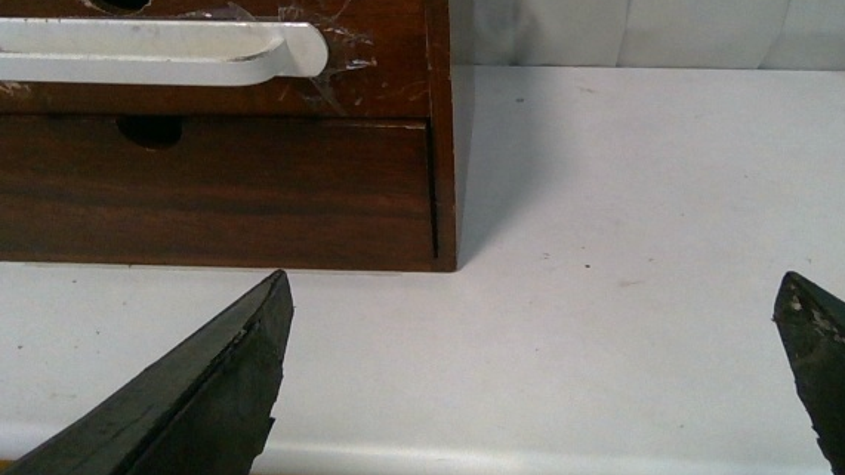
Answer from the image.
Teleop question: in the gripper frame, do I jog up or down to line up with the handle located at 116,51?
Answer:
down
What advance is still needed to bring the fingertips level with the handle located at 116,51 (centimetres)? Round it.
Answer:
approx. 21 centimetres
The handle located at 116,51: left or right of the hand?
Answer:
left
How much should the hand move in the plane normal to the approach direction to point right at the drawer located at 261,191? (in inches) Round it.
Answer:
left: 5 inches, then down: 5 inches
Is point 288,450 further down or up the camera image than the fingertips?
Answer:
down
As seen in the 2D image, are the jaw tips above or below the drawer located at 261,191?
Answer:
below
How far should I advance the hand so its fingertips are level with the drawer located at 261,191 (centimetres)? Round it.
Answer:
approx. 23 centimetres
